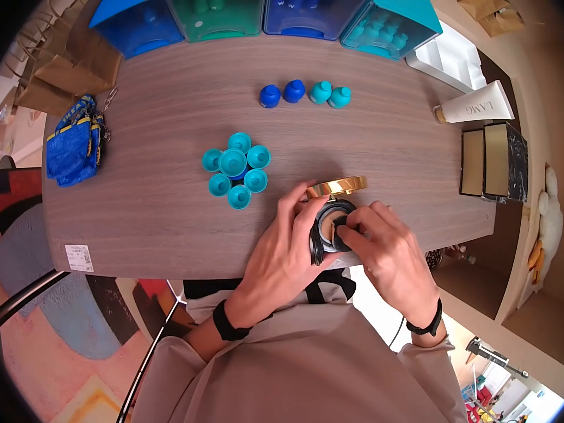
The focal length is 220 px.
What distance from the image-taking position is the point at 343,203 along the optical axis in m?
0.28

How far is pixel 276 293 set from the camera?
0.25 m

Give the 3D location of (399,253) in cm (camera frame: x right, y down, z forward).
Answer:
(11.6, 4.2, 18.9)

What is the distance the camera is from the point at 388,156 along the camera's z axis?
0.30m

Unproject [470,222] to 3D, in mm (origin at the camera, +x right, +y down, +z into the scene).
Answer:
(410, 24, 338)

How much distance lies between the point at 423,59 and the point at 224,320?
1.863 ft

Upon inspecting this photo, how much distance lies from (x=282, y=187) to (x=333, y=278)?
25.3 cm

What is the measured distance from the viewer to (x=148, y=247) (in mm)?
269

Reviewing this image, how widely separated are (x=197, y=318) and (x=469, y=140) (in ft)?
2.12

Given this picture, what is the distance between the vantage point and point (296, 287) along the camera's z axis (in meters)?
0.26

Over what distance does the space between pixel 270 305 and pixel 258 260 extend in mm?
61

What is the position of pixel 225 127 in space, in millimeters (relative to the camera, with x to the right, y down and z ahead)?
(-75, -110, 263)

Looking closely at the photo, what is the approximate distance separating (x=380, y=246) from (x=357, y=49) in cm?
30.2

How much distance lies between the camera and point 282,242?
0.24 metres

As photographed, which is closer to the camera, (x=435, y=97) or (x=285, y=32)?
(x=285, y=32)

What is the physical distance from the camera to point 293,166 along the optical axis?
10.98 inches

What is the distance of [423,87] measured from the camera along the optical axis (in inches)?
11.06

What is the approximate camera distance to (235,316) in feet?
0.85

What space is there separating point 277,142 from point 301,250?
143 mm
